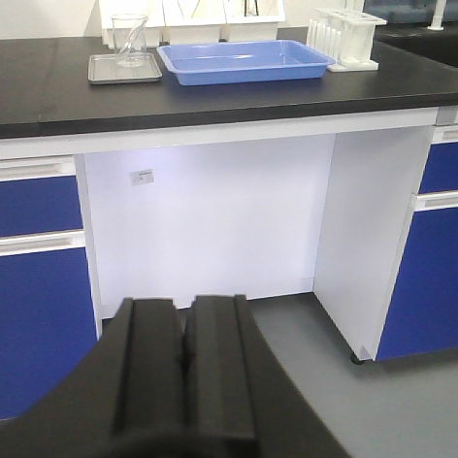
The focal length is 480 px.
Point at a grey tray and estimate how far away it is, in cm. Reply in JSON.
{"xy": [104, 72], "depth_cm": 99.3}
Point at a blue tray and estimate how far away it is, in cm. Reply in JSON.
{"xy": [303, 67], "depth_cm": 90.5}
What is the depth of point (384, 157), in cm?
105.3
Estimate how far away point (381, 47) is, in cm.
117.9
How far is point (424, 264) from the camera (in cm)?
105.9
